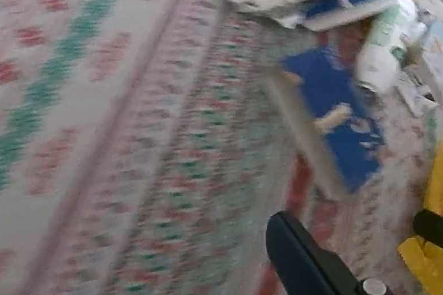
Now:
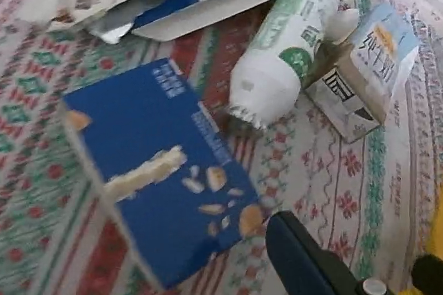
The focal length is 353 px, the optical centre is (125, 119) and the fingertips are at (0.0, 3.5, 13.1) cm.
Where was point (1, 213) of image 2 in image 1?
[234, 147]
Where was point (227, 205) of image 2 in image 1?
[372, 143]
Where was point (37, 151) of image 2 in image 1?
[250, 101]
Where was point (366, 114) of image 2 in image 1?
[431, 97]
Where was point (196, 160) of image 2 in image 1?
[356, 113]
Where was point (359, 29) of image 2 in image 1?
[425, 38]
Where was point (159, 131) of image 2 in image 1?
[332, 92]
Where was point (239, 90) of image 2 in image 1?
[366, 71]
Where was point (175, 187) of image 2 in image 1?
[348, 128]
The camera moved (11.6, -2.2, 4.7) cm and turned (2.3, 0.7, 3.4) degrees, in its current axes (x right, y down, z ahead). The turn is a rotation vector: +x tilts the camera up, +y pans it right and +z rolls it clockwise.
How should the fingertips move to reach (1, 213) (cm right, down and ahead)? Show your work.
Match in image 1: (234, 147)
Lens distortion: significant, but it mostly cancels in the depth
Corrected for the turn = (234, 147) rotated by (-2.3, -0.7, -3.4) degrees = (232, 155)
Parallax in x = 232 - 1 = 231 px
Pixels from centre = 232 - 125 = 107 px
Depth = (focal length · move right - pixels from centre · move ahead) / parallax = (353 · 11.6 - 107 · 4.7) / 231 = (4094.8 - 502.9) / 231 = 3591.9 / 231 = 15.5 cm
Right of the camera ≈ -5.8 cm
Down from the camera ≈ 4.5 cm
Offset = (right, down, depth) - fingertips = (-5.8, 4.5, 15.5) - (0.0, 3.5, 13.1) = (-5.8, 1.0, 2.4) cm
If I closed now, would that point be between the fingertips? no
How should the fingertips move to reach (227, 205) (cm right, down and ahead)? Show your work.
Match in image 1: (372, 143)
Lens distortion: too large to triangulate
Depth by eye ≈ 14.1 cm
Right of the camera ≈ 4.3 cm
Down from the camera ≈ 3.6 cm
Offset = (right, down, depth) - fingertips = (4.3, 3.6, 14.1) - (0.0, 3.5, 13.1) = (4.3, 0.1, 1.0) cm
If I closed now, would that point be between the fingertips? maybe
